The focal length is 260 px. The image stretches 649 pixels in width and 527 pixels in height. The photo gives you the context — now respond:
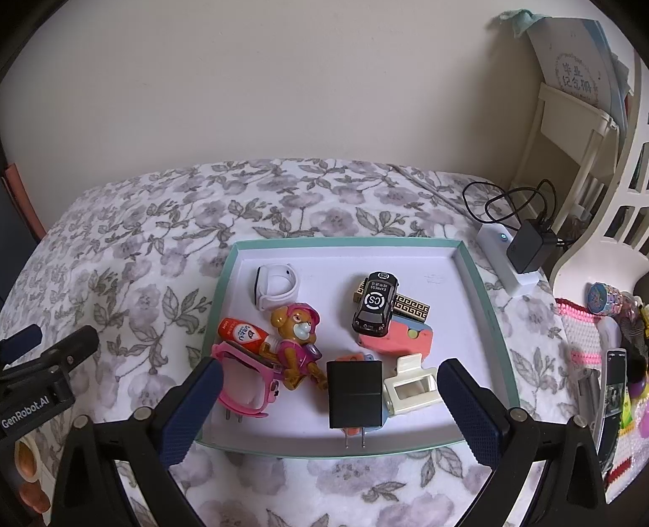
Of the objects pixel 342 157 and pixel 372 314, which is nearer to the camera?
pixel 372 314

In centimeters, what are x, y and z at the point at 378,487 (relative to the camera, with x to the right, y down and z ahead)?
(4.5, 18.4, 15.0)

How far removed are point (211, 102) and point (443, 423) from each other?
2.207ft

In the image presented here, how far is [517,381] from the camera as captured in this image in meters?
0.200

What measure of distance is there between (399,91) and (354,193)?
0.808 feet

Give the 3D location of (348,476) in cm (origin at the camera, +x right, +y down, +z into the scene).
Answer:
(1.9, 17.5, 15.9)

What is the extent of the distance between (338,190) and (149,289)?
335 mm

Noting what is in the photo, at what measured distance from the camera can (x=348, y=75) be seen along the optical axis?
15.82 inches

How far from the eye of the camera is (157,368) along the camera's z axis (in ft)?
0.731

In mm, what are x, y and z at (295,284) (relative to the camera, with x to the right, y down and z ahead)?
(-30, 22, 268)

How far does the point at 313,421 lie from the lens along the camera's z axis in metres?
0.193

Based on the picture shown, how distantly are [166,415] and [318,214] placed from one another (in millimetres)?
346

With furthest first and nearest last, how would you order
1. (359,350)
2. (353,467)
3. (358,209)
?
(358,209), (359,350), (353,467)

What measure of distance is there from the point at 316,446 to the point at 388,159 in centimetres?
52.5

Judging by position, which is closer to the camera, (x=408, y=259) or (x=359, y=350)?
(x=359, y=350)

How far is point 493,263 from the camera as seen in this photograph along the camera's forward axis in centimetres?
30.6

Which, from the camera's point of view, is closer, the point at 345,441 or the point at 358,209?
the point at 345,441

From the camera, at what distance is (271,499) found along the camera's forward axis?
0.470 ft

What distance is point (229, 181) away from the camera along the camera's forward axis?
47.0 centimetres

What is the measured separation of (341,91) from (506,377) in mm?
529

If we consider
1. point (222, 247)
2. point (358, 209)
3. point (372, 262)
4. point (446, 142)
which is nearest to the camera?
point (372, 262)

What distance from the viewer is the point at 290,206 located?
39.9 cm

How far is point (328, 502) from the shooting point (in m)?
0.142
